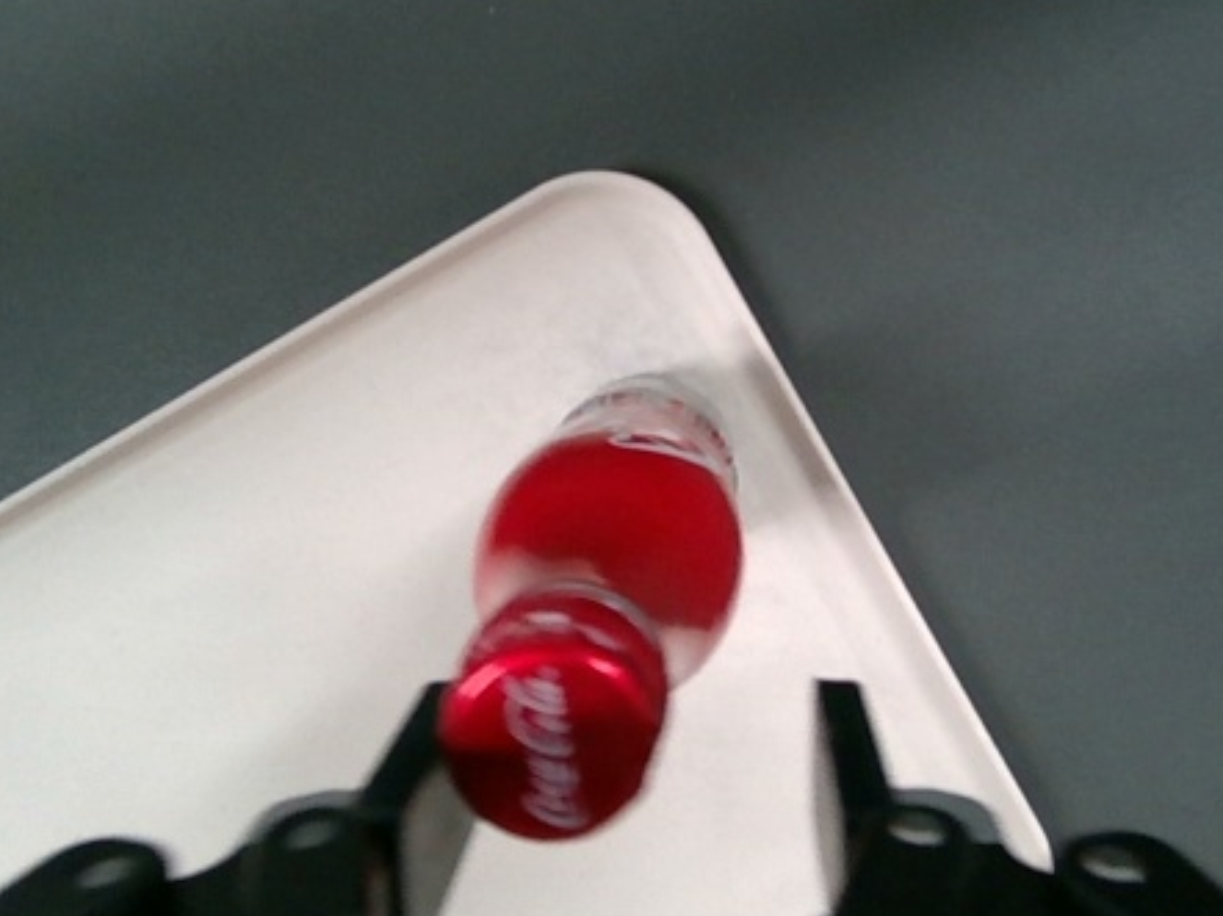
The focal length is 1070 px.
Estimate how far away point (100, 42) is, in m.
0.30
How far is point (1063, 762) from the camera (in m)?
0.32
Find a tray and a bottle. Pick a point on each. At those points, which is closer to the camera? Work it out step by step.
Tray: pixel (181, 637), depth ≈ 30.9 cm
Bottle: pixel (607, 554), depth ≈ 17.2 cm
Comparison: 17.2 < 30.9
Closer to the camera: bottle
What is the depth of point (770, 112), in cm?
30.0
